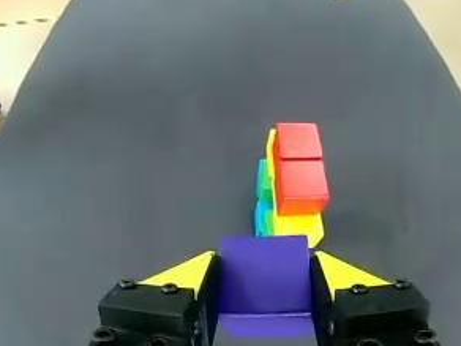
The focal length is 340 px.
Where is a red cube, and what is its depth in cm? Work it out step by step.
Position in the image: (300, 179)
Endpoints: (302, 160), (302, 214)
Apparent size = 214 - 160 = 54 px
Physical size: about 3.6 cm
Depth = focal length * physical size / apparent size = 340 * 3.6 / 54 = 22.7 cm
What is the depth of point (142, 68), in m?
0.422
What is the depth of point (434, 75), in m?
0.501
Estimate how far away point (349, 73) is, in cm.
46.8
